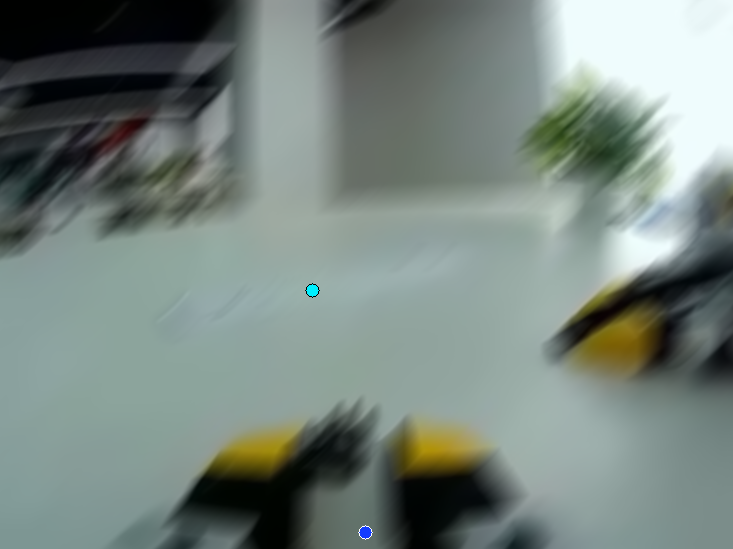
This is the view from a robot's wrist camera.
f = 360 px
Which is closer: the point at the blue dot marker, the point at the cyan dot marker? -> the point at the blue dot marker
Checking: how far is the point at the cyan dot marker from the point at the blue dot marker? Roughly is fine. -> ~207 millimeters
